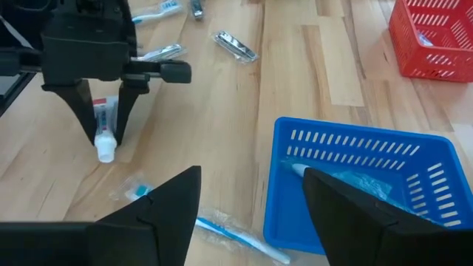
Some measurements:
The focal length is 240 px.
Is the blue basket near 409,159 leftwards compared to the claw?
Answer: no
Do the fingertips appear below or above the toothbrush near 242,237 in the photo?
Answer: The fingertips appear above the toothbrush near 242,237 in the photo.
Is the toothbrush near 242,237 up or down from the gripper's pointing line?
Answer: It's down.
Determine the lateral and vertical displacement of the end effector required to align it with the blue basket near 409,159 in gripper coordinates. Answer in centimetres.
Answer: You'd move 16.0 centimetres right and 4.9 centimetres down.
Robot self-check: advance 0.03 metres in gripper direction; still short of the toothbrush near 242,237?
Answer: yes
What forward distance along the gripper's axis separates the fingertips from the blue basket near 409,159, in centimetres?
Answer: Roughly 11.2 centimetres ahead of the tips.
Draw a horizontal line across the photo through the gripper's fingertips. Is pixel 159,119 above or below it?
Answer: In the photo, pixel 159,119 is above the gripper's fingertips.
